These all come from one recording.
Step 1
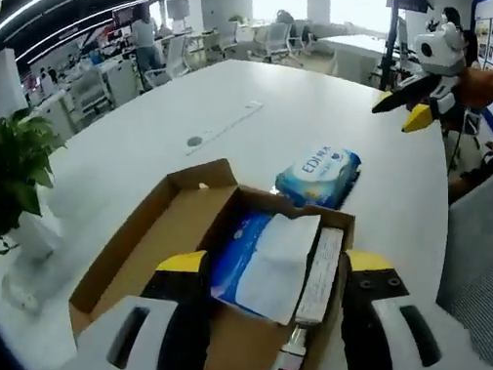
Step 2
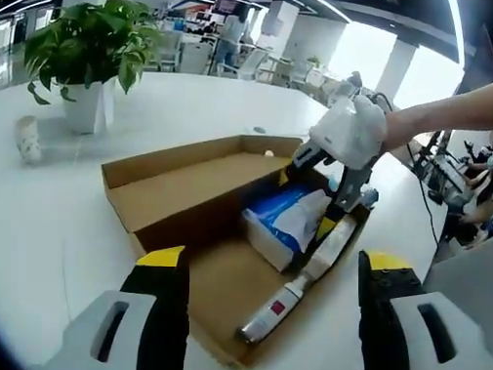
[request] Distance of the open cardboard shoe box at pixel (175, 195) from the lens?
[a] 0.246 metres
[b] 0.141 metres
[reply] [a] 0.246 metres
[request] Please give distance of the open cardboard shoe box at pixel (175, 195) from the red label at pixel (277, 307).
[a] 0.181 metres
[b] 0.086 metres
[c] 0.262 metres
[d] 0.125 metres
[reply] [a] 0.181 metres
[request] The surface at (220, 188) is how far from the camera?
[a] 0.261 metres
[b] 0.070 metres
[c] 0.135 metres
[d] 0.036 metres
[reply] [a] 0.261 metres
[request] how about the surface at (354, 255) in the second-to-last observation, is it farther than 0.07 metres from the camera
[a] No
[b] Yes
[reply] [b] Yes
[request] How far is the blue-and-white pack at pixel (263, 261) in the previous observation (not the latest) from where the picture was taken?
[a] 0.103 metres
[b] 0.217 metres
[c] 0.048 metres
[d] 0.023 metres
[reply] [b] 0.217 metres
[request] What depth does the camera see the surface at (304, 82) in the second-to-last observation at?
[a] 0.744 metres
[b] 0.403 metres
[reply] [a] 0.744 metres
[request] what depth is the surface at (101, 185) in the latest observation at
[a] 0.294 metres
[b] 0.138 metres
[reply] [a] 0.294 metres
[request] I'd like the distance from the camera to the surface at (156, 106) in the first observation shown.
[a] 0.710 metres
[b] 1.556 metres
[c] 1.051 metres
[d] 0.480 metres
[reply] [a] 0.710 metres
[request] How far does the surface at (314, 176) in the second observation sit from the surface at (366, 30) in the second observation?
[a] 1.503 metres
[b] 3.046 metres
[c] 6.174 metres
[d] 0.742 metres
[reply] [c] 6.174 metres
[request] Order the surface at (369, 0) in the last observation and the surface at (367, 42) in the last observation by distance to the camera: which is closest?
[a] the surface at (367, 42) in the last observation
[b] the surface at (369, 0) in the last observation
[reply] [b] the surface at (369, 0) in the last observation
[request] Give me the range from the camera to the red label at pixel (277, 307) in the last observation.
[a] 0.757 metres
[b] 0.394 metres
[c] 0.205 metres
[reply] [c] 0.205 metres
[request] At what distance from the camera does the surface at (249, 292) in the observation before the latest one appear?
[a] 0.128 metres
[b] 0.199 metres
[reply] [b] 0.199 metres
